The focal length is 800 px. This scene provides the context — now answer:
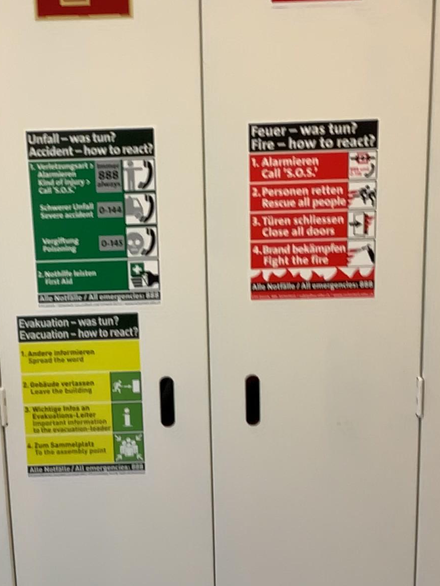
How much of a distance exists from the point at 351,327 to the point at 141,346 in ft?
1.13

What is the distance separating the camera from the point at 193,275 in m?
1.29

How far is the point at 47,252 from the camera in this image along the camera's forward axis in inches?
50.2

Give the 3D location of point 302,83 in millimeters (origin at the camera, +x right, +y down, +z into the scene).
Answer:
(127, -321, 1218)

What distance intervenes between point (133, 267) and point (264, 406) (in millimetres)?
320

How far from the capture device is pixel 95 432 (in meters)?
1.36

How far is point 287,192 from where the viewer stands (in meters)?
1.26

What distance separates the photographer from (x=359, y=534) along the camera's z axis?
56.3 inches

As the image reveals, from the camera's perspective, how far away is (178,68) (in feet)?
3.95

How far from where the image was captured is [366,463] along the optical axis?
1396 mm

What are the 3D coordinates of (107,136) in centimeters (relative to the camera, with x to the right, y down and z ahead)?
(-17, -24, 123)

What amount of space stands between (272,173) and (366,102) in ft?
0.59

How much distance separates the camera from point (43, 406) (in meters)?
1.34

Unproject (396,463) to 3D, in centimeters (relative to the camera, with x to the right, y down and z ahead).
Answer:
(30, 28, 140)

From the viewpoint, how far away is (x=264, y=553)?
1.43 metres
